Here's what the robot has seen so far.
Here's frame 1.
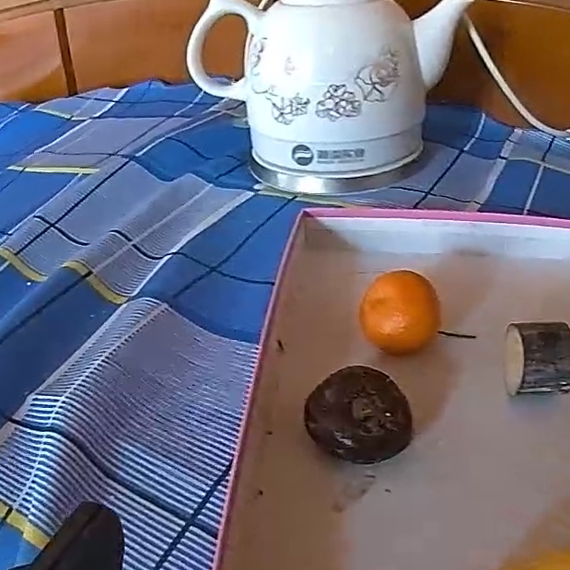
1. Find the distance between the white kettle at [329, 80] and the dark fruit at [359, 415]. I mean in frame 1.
26.6 centimetres.
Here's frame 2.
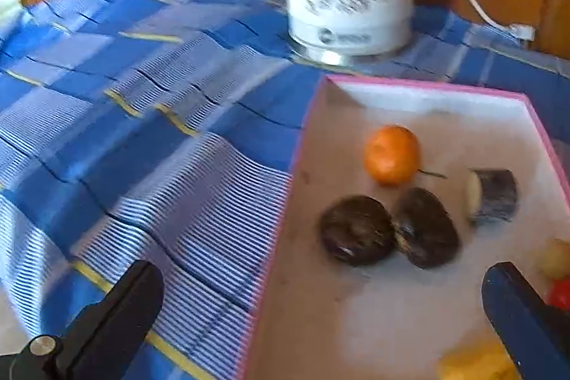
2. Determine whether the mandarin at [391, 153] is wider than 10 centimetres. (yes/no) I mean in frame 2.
No.
